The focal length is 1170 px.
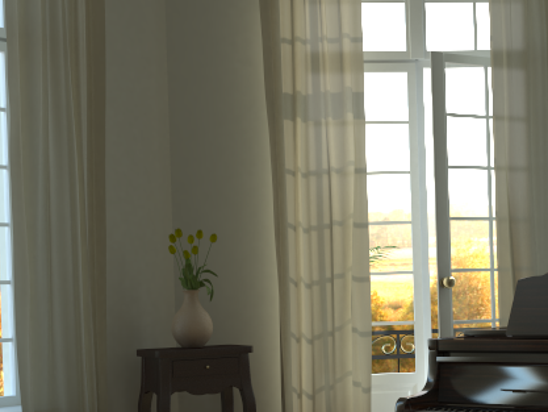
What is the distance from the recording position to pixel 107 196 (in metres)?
6.12

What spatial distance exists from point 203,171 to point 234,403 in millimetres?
1268

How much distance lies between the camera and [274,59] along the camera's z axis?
6336 mm

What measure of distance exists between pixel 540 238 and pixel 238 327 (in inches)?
67.5

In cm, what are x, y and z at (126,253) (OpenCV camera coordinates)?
(-76, 25, 618)

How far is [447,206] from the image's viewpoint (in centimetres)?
642

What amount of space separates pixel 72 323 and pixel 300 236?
1303 mm

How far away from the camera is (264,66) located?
247 inches

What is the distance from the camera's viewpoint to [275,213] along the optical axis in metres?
6.23

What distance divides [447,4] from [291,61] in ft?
3.74

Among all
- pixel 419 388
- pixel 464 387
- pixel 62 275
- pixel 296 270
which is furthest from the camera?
pixel 419 388

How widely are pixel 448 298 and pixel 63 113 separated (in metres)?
2.26

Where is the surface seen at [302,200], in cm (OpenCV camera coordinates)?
(16, -3, 621)

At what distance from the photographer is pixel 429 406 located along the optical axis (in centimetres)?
507

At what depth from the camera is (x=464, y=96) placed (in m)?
6.57

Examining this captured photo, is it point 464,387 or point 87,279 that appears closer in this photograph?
point 464,387

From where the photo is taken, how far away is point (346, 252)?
628 centimetres

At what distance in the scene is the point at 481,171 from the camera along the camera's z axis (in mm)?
6580

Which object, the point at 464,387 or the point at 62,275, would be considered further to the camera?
the point at 62,275

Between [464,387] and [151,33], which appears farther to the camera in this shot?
[151,33]

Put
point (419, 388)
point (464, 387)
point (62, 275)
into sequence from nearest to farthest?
1. point (464, 387)
2. point (62, 275)
3. point (419, 388)

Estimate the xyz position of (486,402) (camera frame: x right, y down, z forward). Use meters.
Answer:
(0.92, 0.84, 4.93)

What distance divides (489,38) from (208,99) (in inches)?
66.7
